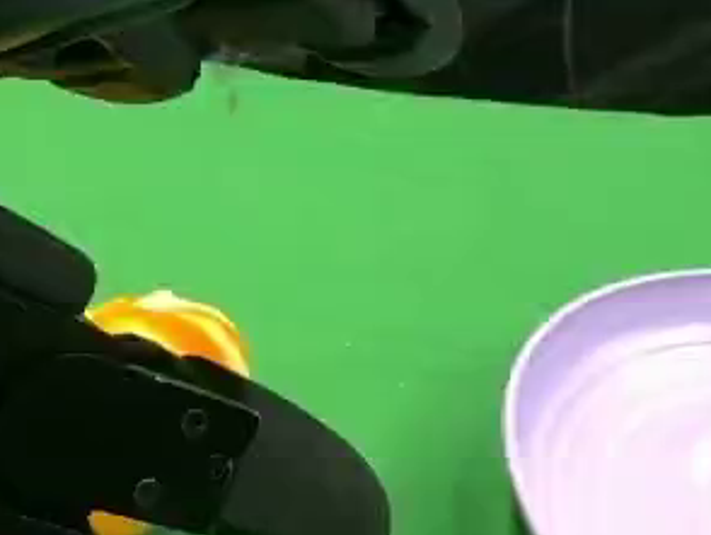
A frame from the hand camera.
pixel (380, 337) distance from lens: 0.328 m.
pixel (535, 22) behind pixel (301, 260) (depth): 0.556 m.
pixel (603, 361) depth (from camera): 0.304 m.
